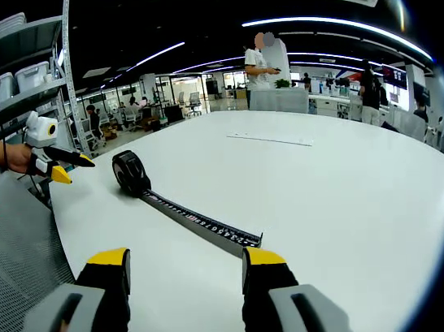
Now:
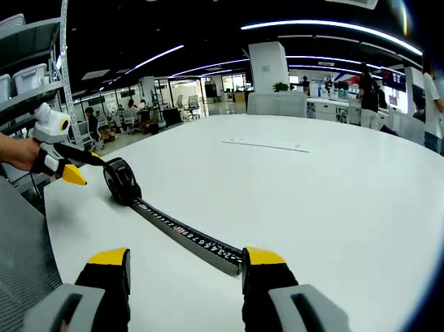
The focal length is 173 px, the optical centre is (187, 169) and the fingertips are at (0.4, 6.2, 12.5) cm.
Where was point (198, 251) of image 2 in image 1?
[211, 237]
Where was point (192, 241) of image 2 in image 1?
[205, 228]
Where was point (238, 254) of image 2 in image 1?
[251, 238]
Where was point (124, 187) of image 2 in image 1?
[134, 178]
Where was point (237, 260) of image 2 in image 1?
[249, 243]
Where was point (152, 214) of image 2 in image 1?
[163, 205]
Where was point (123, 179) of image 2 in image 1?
[133, 171]
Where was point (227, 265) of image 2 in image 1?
[240, 249]
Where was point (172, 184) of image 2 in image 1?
[181, 176]
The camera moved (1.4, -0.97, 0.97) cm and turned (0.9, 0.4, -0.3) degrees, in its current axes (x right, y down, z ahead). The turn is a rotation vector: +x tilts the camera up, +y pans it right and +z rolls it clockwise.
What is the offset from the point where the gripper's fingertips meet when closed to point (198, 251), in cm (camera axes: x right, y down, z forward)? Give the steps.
In image 1: (211, 237)
Lens distortion: small
With the camera's turn undone = (211, 237) rotated by (-0.9, -0.4, 0.3) degrees = (210, 240)
Disparity in x = 210 - 198 = 12 px
Pixels from centre = 210 - 187 = 23 px
Depth = (focal length * move right - pixels from centre * move ahead) / disparity = (173 * 1.4 - 23 * 0.97) / 12 = (242.2 - 22.31) / 12 = 219.89 / 12 = 18.3 cm
Right of the camera ~ 1.3 cm
Down from the camera ~ 9.4 cm
From the fingertips = (right, down, depth) - fingertips = (1.3, 9.4, 18.3) - (0.4, 6.2, 12.5) = (0.9, 3.2, 5.8) cm
Between the fingers? no
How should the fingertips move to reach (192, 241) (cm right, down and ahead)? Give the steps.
In image 1: (205, 228)
Lens distortion: small
With the camera's turn undone = (205, 228) rotated by (-0.9, -0.4, 0.3) degrees = (204, 231)
Disparity in x = 204 - 192 = 12 px
Pixels from centre = 204 - 187 = 17 px
Depth = (focal length * move right - pixels from centre * move ahead) / disparity = (173 * 1.4 - 17 * 0.97) / 12 = (242.2 - 16.49) / 12 = 225.71 / 12 = 18.8 cm
Right of the camera ~ 0.5 cm
Down from the camera ~ 8.4 cm
From the fingertips = (right, down, depth) - fingertips = (0.5, 8.4, 18.8) - (0.4, 6.2, 12.5) = (0.1, 2.2, 6.3) cm
Between the fingers? no
